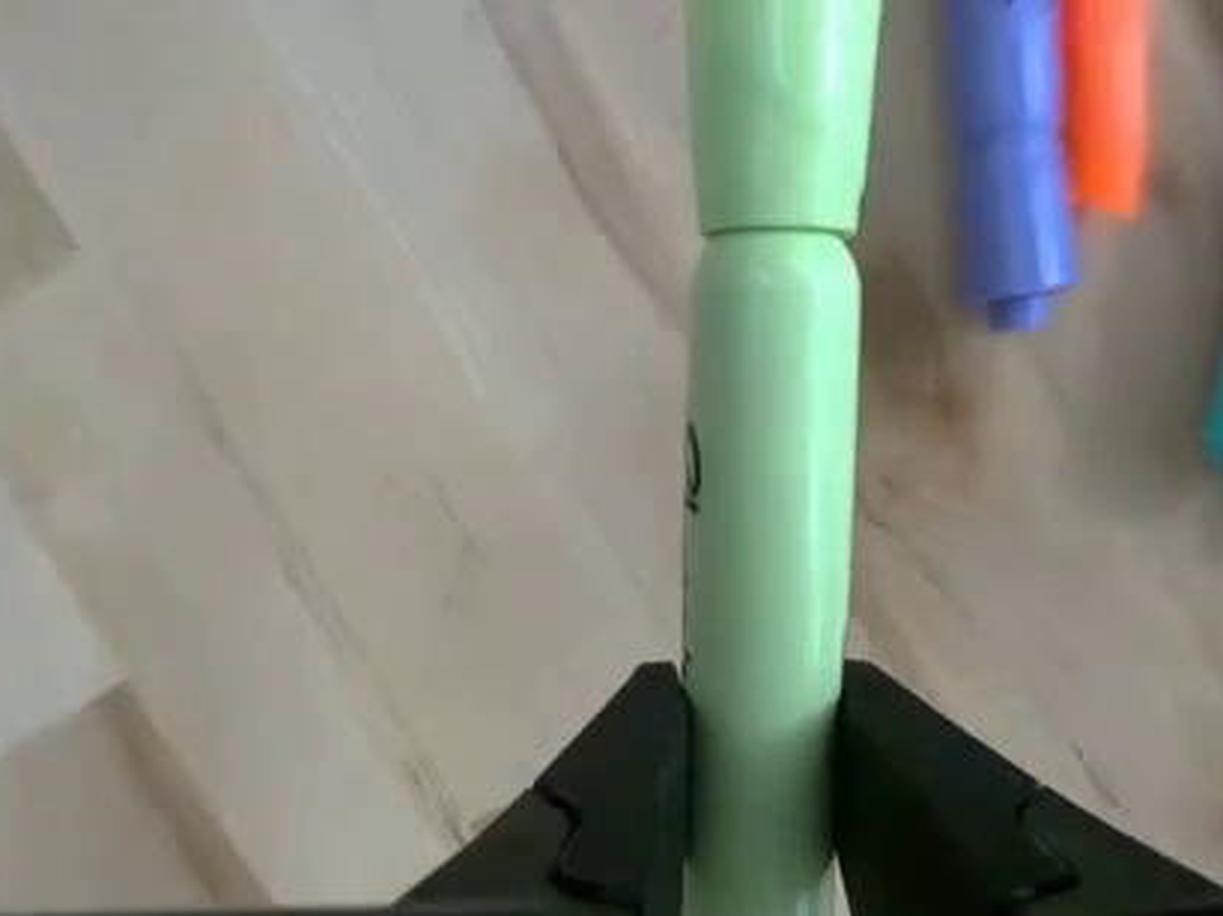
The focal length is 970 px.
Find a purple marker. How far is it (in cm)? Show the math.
Pixel: (1021, 275)
Endpoints: (957, 165), (1062, 160)
Size in the image = sqrt((1062 - 957)^2 + (165 - 160)^2) = 105 px
Actual size ≈ 1.6 cm
Distance = focal length * actual size / size in the image = 970 * 1.6 / 105 = 14.8 cm
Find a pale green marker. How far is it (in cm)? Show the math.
Pixel: (783, 52)
Endpoints: (687, 533), (848, 534)
Size in the image = sqrt((848 - 687)^2 + (534 - 533)^2) = 161 px
Actual size ≈ 1.5 cm
Distance = focal length * actual size / size in the image = 970 * 1.5 / 161 = 9.0 cm
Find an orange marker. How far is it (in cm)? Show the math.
Pixel: (1120, 46)
Endpoints: (1066, 107), (1149, 107)
Size in the image = 1149 - 1066 = 83 px
Actual size ≈ 1.3 cm
Distance = focal length * actual size / size in the image = 970 * 1.3 / 83 = 15.2 cm
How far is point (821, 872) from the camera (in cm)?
9.5
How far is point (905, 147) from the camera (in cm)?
15.9
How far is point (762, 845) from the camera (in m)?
0.09
